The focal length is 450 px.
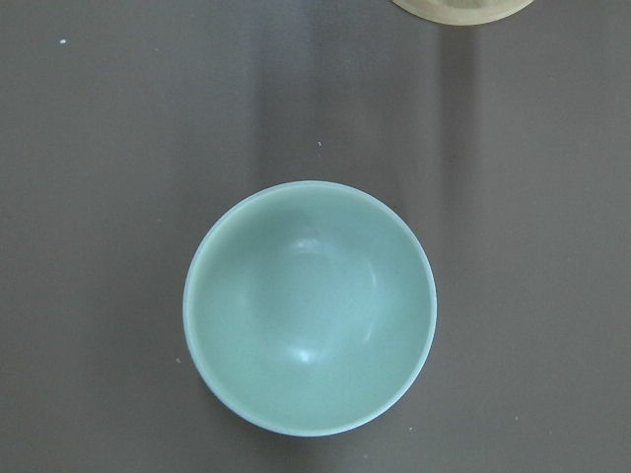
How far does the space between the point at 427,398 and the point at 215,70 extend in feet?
0.846

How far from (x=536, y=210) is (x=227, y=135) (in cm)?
21.1

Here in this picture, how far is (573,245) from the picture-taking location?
30.3 centimetres

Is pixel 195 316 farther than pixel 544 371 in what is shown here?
No

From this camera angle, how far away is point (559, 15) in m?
0.307

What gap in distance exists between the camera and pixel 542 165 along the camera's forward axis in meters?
0.304

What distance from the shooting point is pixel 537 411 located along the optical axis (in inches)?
11.81

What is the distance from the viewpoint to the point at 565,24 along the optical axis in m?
0.307

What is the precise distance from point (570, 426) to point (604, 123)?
8.01 inches

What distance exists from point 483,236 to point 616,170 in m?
0.101

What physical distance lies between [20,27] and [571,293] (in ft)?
1.331

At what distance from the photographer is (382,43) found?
304 millimetres

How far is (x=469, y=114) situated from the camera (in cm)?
30.4

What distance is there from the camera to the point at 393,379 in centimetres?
25.2

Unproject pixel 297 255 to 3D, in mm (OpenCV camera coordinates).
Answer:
(-12, 13, 291)

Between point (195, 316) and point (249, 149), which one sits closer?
point (195, 316)

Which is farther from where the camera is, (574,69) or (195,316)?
(574,69)

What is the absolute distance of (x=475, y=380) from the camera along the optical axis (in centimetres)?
30.0

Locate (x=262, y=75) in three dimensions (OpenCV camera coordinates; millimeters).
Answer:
(-35, -106, 302)

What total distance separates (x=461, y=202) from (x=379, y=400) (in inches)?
5.48

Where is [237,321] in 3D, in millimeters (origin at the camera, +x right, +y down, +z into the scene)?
(-48, 54, 280)
